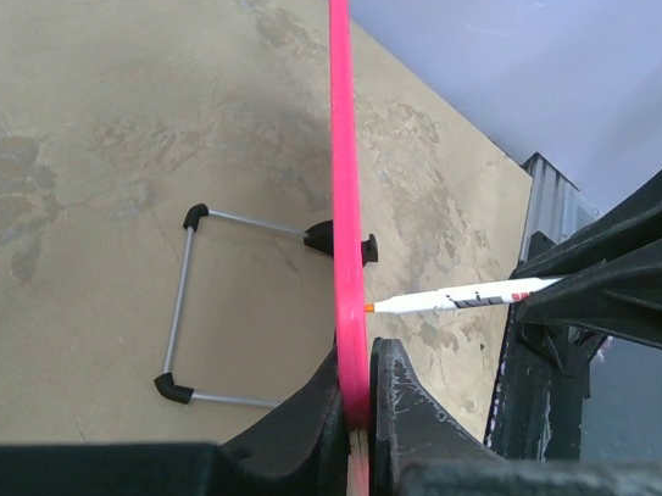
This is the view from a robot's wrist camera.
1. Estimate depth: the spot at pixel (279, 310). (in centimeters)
Approximately 42.8 cm
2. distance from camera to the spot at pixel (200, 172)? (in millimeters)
Approximately 463 mm
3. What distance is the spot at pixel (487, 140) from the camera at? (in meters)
Approximately 0.772 m
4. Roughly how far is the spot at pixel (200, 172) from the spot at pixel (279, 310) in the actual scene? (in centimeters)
Approximately 13.7 cm
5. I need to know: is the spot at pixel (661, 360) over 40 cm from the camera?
Yes
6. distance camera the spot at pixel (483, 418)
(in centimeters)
Approximately 47.4 cm
